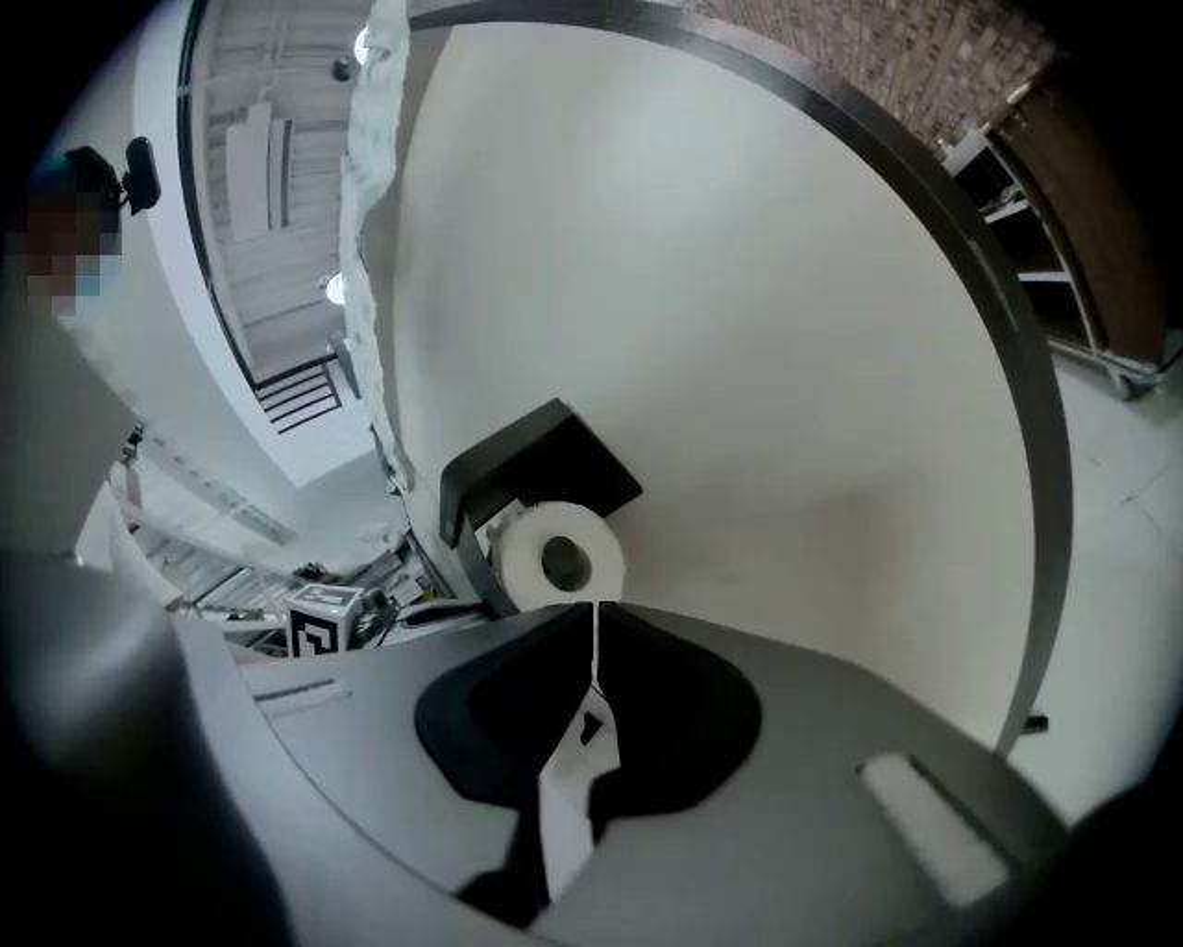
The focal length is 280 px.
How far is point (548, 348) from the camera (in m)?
0.194
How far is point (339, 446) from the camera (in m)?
2.099
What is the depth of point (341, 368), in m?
2.517
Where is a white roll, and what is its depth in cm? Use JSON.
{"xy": [605, 583], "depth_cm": 19.7}
